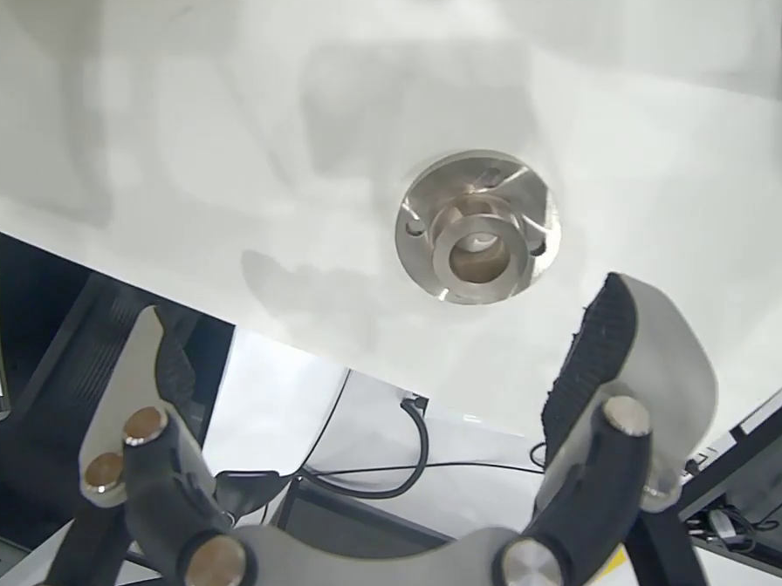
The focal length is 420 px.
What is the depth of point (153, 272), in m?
0.18
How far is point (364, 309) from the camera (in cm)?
17.1
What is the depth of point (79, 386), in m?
0.54
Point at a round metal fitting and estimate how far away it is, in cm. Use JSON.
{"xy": [476, 224], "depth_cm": 12.8}
